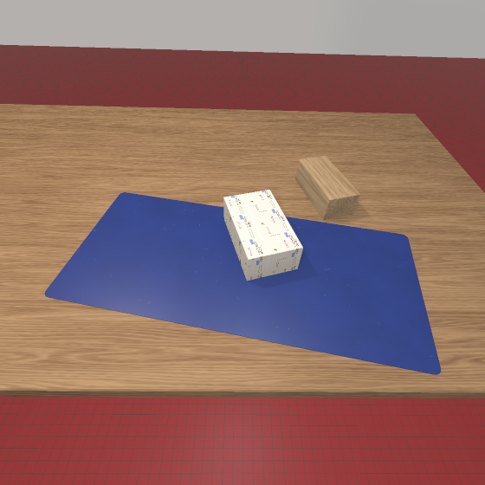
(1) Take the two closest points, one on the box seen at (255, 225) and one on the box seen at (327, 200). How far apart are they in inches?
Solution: about 3.8 in
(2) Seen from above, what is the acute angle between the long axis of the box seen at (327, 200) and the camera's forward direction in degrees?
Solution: about 18 deg
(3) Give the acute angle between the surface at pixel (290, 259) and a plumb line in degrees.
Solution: about 0 deg
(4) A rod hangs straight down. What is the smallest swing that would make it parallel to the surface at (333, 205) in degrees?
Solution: about 0 deg
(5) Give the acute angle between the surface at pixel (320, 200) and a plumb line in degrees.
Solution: about 0 deg
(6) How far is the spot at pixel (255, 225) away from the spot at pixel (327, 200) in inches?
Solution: about 6.1 in
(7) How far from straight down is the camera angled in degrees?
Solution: about 42 deg
